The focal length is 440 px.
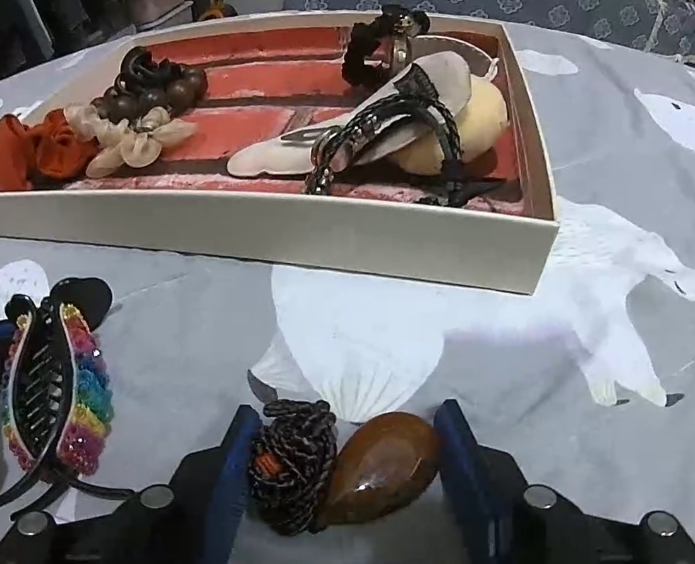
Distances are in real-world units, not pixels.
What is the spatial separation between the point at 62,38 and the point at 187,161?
1891mm

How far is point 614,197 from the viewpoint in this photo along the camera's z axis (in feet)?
0.590

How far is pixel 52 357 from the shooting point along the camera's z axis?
0.383 ft

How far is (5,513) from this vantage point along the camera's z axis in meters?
0.097

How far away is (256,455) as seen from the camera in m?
0.102

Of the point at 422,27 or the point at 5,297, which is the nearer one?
the point at 5,297

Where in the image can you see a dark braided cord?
(296, 471)

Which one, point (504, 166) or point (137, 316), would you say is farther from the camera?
point (504, 166)

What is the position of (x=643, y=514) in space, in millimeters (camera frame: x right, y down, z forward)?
(86, 65, 90)

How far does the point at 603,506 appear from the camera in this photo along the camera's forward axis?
0.311ft

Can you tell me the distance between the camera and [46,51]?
1260 mm

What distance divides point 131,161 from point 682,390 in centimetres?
25.7

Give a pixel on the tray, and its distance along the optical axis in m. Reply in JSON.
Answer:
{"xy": [259, 234], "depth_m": 0.154}

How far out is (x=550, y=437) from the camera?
0.111 metres

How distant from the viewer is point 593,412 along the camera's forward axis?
0.114 m

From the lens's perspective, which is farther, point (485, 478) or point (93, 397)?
point (93, 397)

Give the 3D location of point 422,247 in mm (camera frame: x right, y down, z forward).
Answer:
(24, -11, 141)

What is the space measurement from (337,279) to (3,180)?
19.3cm

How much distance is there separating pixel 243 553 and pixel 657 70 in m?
0.476
